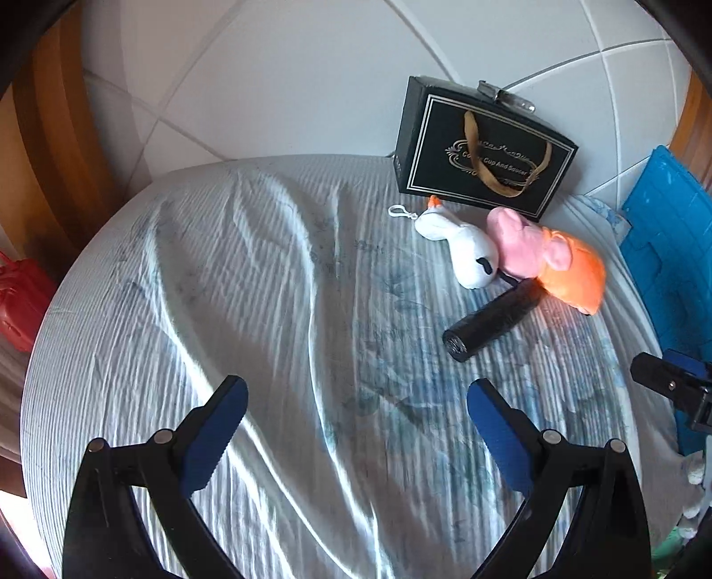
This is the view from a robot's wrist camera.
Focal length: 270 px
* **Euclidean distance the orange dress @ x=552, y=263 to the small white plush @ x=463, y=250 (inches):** 4.6
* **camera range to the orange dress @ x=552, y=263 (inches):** 10.3
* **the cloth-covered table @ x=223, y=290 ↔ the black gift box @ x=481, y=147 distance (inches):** 15.2
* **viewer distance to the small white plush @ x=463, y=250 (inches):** 11.0
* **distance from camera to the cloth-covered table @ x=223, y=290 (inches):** 10.6
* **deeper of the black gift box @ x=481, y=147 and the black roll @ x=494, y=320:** black gift box
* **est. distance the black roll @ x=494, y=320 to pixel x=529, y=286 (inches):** 3.4
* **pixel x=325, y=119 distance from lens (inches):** 15.9
